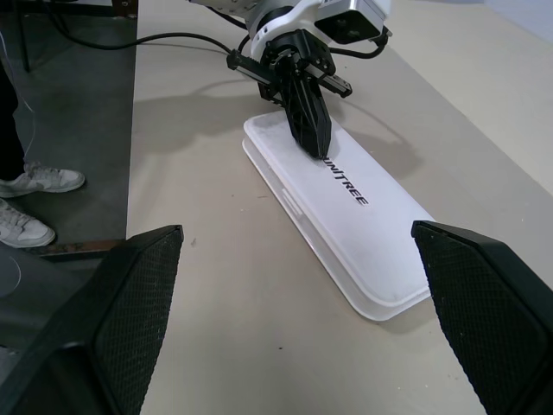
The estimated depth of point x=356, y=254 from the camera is 23.3 cm.
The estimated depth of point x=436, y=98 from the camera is 42.9 cm.
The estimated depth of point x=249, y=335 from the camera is 20.2 cm.
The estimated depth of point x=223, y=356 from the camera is 19.2 cm.
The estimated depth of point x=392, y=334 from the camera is 20.7 cm.
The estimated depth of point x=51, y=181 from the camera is 109.0 cm.
